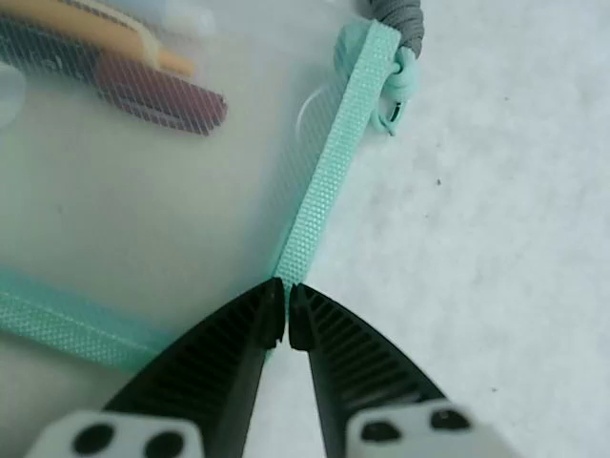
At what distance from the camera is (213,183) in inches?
5.94

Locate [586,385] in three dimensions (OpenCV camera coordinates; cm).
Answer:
(10.9, 6.2, 17.1)

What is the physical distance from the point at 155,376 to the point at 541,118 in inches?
6.94

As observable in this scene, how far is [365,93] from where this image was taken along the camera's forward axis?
146 millimetres

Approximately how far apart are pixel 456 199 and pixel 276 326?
9.3 cm

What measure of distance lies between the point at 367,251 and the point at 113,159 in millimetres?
96

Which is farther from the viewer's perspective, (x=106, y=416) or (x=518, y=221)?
(x=518, y=221)

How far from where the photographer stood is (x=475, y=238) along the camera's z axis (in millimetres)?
172

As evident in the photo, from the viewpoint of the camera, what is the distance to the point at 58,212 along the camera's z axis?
143 mm

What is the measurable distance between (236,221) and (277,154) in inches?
1.11

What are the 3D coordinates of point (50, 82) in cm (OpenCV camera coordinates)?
(-8.8, -4.9, 14.4)

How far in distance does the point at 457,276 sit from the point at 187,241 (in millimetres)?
103

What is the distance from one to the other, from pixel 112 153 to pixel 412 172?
0.363 ft

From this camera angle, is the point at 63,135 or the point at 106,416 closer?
the point at 106,416

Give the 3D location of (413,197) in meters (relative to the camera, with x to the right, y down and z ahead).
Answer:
(0.039, -0.012, 0.171)

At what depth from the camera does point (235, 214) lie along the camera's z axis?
15.1cm

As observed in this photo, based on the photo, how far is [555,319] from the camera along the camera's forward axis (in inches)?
6.81

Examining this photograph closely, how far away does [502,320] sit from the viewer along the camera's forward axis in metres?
0.170

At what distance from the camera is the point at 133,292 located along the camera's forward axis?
144 mm

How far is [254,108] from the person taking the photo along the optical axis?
15.4 cm
